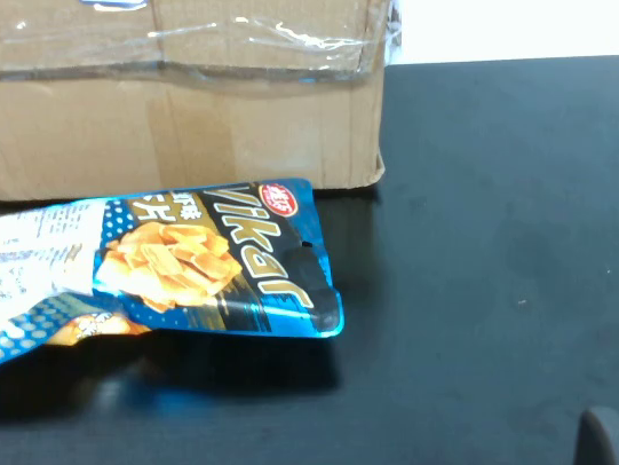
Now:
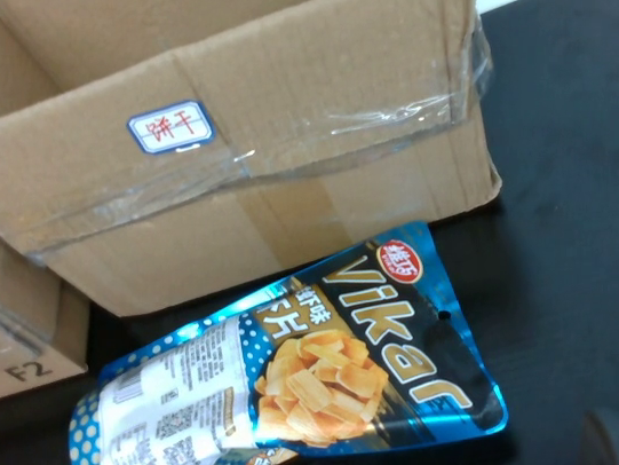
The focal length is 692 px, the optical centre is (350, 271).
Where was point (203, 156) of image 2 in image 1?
[127, 21]
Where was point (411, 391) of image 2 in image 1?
[260, 284]
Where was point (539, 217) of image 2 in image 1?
[410, 205]
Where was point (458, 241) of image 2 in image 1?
[334, 206]
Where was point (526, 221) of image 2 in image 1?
[398, 205]
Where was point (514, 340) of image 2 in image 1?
[364, 284]
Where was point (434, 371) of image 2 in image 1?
[285, 276]
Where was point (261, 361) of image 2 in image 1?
[119, 231]
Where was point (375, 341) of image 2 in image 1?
[238, 241]
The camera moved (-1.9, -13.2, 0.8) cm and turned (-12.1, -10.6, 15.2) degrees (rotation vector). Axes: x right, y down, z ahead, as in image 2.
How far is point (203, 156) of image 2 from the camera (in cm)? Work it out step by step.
Same point in image 1: (127, 21)
Lens distortion: small
With the camera's turn undone = (127, 21) rotated by (12.1, 10.6, -15.2) degrees = (168, -84)
Shift in y = -84 − 156 = -240 px
Pixels from centre = -84 − 271 = -355 px
Depth = (focal length × move down − pixels from centre × move ahead) ÷ shift = (692 × (-13.2) − (-355) × 0.8) ÷ (-240) = (-9134.4 − (-284)) ÷ (-240) = -8850.4 ÷ (-240) = 36.9 cm
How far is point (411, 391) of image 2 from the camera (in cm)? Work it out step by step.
Same point in image 1: (260, 284)
Lens distortion: small
With the camera's turn undone = (260, 284) rotated by (12.1, 10.6, -15.2) degrees = (374, 144)
Shift in y = 144 − 391 = -247 px
Pixels from centre = 144 − 271 = -127 px
Depth = (focal length × move down − pixels from centre × move ahead) ÷ shift = (692 × (-13.2) − (-127) × 0.8) ÷ (-247) = (-9134.4 − (-101.6)) ÷ (-247) = -9032.8 ÷ (-247) = 36.6 cm
